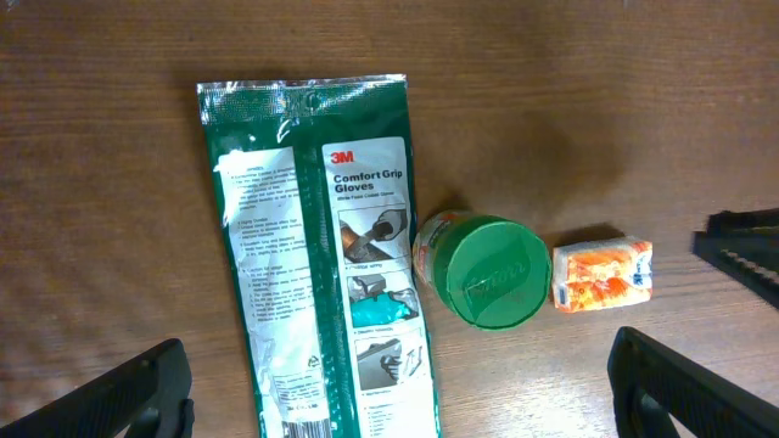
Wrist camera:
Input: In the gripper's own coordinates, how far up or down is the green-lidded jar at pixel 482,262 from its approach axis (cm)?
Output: 5 cm down
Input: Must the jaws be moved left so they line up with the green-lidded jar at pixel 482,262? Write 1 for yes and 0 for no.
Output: 0
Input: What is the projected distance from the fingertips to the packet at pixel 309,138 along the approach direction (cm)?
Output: 20 cm
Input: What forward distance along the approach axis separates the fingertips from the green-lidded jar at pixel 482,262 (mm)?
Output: 121 mm
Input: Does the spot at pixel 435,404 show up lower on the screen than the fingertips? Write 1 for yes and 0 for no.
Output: 1
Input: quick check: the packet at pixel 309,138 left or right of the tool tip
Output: left
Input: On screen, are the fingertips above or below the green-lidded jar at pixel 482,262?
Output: below
